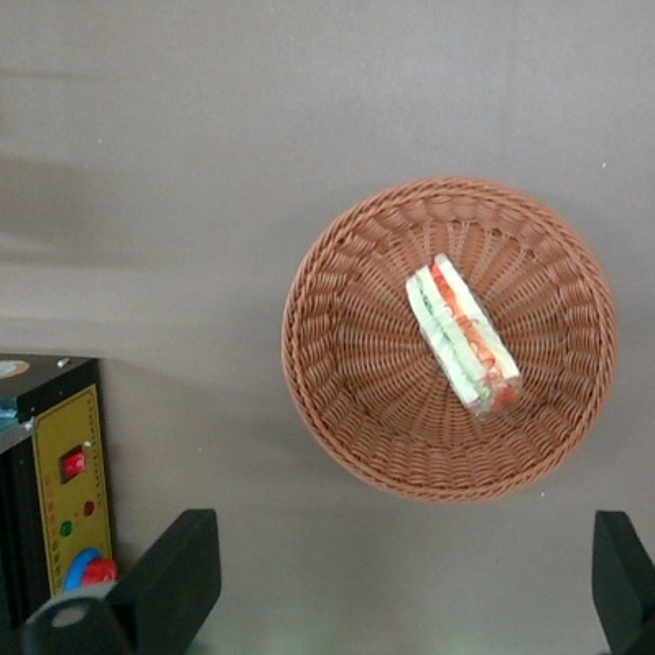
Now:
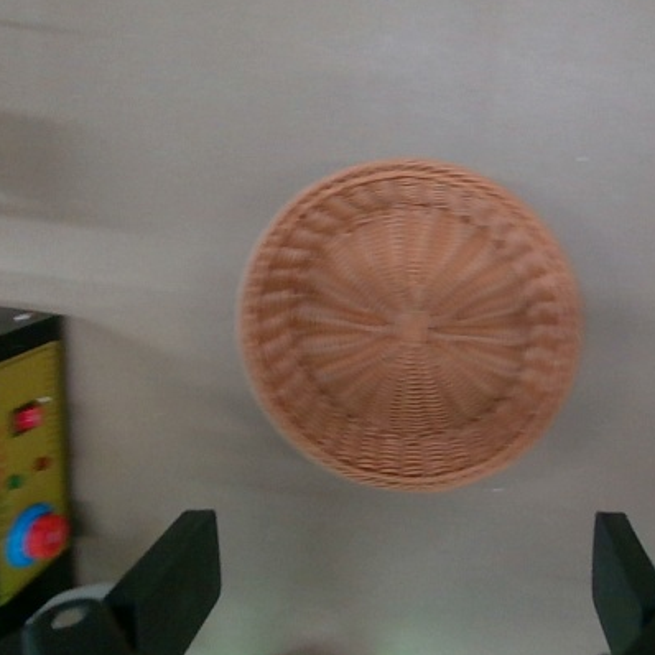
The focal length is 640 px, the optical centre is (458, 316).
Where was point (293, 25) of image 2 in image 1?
[315, 55]
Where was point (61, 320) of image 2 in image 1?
[99, 363]
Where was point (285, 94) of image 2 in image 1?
[310, 123]
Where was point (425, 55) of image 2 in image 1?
[446, 75]
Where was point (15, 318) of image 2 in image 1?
[58, 364]
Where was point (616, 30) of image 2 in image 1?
[630, 39]
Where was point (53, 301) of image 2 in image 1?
[89, 345]
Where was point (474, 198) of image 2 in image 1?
[507, 210]
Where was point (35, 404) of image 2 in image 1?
[81, 448]
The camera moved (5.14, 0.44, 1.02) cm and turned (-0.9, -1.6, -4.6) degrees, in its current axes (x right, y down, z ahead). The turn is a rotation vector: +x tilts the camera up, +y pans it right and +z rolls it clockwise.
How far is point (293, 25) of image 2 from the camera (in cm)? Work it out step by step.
In image 1: (315, 55)
Lens distortion: small
With the camera's turn undone = (315, 55) rotated by (0.9, 1.6, 4.6) degrees = (355, 35)
Disparity in x = 355 - 293 = 62 px
Pixels from centre = 355 - 458 = -103 px
Depth = (focal length × move right - pixels from centre × move ahead) / disparity = (640 × 5.14 - (-103) × 1.02) / 62 = (3289.6 - (-105.06)) / 62 = 3394.66 / 62 = 54.8 cm
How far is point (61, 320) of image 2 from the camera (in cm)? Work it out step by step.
In image 1: (99, 363)
Lens distortion: small
With the camera's turn undone = (99, 363) rotated by (0.9, 1.6, 4.6) degrees = (120, 325)
Disparity in x = 120 - 61 = 59 px
Pixels from centre = 120 - 458 = -338 px
Depth = (focal length × move right - pixels from centre × move ahead) / disparity = (640 × 5.14 - (-338) × 1.02) / 59 = (3289.6 - (-344.76)) / 59 = 3634.36 / 59 = 61.6 cm
